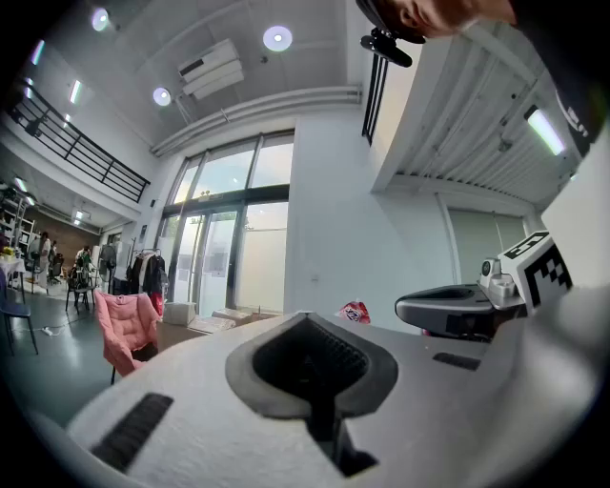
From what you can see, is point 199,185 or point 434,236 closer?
point 434,236

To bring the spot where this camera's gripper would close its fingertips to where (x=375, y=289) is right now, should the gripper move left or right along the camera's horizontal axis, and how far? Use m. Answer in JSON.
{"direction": "right", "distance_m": 0.818}

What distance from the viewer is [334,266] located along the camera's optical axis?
1.657 metres

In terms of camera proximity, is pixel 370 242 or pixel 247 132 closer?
pixel 370 242

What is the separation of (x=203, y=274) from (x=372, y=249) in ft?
8.797

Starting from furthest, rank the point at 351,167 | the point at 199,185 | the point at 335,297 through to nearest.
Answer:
the point at 199,185 > the point at 351,167 > the point at 335,297

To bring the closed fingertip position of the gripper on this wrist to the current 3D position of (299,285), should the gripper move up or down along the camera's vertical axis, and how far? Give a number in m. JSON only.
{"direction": "down", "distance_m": 0.462}

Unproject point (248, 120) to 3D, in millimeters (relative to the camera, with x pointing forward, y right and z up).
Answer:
(2586, -1274, 2800)

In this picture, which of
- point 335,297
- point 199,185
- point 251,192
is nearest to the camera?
point 335,297

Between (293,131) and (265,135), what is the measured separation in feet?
2.217

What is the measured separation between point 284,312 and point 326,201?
1.513 m

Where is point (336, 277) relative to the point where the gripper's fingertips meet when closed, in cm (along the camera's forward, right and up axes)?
(150.7, 37.9, -36.6)

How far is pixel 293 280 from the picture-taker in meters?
1.672

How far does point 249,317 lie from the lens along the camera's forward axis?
1674 mm

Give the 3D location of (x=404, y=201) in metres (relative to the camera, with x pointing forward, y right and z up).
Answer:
(1.764, 1.444, 0.579)

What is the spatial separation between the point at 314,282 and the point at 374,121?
2504mm

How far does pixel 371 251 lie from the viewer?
1645 mm

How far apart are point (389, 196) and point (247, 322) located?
2552 millimetres

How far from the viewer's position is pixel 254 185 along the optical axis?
251.8 cm

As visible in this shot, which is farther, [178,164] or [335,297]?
[178,164]

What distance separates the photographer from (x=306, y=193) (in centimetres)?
197.0

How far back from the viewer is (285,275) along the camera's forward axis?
5.564 ft

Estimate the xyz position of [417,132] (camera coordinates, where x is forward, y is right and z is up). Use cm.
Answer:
(105.9, 122.0, 116.8)

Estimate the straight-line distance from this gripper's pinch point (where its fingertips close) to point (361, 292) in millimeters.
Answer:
1650

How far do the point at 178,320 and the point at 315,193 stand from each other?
1988 millimetres

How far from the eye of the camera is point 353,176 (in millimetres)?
1954

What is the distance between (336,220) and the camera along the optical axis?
180.3 cm
